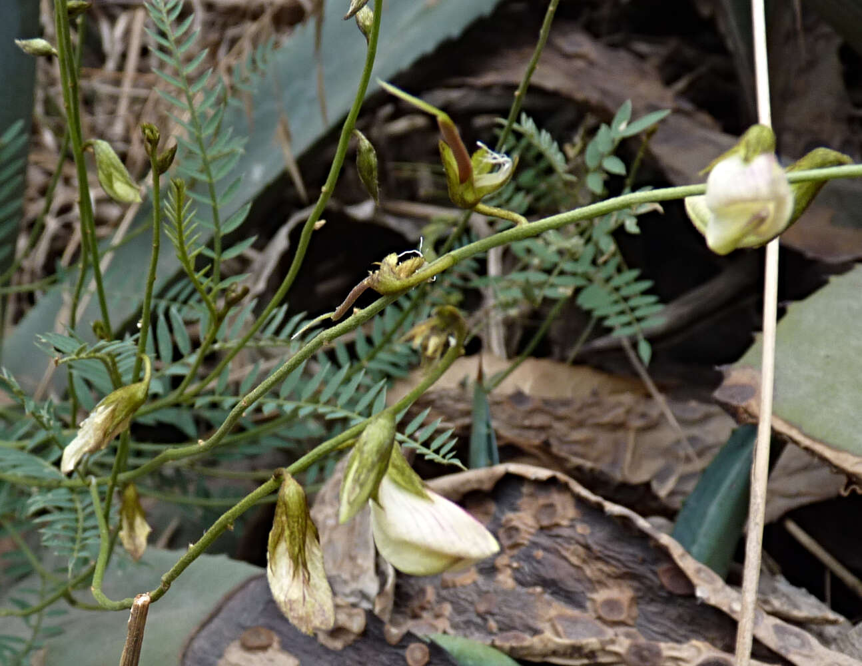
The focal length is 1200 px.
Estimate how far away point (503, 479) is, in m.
0.28
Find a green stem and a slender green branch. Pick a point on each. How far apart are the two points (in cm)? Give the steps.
Green stem: pixel (152, 267), depth: about 20.5 cm
Slender green branch: pixel (301, 467), depth: about 18.3 cm
Offset in the image plane: about 4.2 cm
Depth offset = 20.5 - 18.3 = 2.2 cm
Straight-line distance = sqrt(offset in the image plane^2 + depth offset^2) = sqrt(4.2^2 + 2.2^2) = 4.7 cm
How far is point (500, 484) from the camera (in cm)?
28.0
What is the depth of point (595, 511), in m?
0.27
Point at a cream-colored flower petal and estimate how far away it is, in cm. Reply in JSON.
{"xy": [426, 531], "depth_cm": 16.9}
